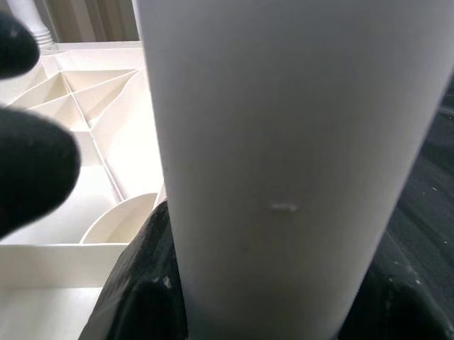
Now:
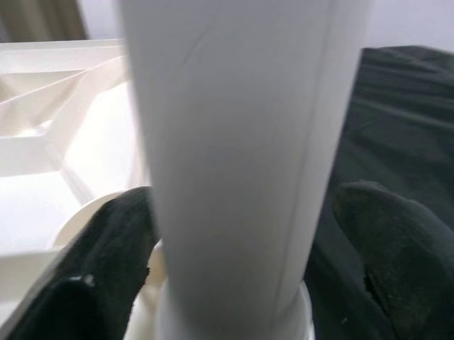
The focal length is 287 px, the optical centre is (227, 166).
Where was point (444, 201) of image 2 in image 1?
out of view
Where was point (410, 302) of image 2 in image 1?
out of view
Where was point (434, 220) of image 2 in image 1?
out of view
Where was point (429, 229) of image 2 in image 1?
out of view
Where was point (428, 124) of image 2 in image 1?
out of view
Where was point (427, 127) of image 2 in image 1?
out of view
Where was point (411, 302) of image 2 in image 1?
out of view
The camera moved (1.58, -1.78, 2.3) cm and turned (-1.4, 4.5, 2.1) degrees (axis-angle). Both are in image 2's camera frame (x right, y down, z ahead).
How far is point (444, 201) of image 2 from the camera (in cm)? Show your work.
Match in image 1: out of view, so can't triangulate
Depth by eye ≈ 17.4 cm
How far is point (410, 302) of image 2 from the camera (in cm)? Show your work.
Match in image 1: out of view, so can't triangulate
Depth by eye ≈ 6.3 cm
